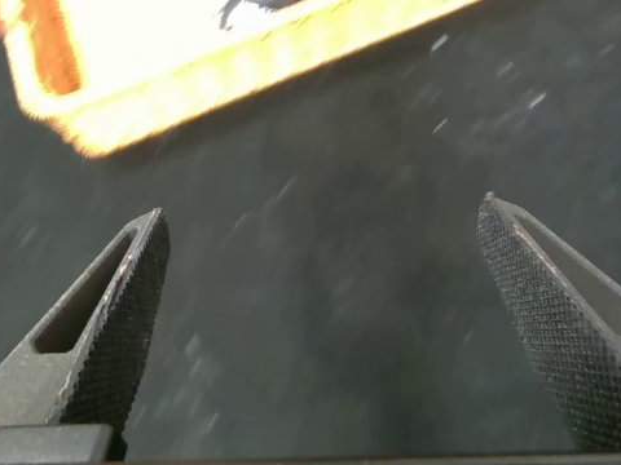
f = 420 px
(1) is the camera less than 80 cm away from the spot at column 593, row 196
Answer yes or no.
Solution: Yes
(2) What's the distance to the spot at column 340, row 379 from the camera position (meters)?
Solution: 0.291 m or so.
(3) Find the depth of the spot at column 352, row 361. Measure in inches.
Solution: I'd say 11.5 in.
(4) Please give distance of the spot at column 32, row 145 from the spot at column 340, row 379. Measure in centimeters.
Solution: My estimate is 33.3 cm.
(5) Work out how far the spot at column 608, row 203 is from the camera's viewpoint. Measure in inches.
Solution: Estimated at 12.1 in.
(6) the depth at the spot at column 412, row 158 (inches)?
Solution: I'd estimate 12.9 in.
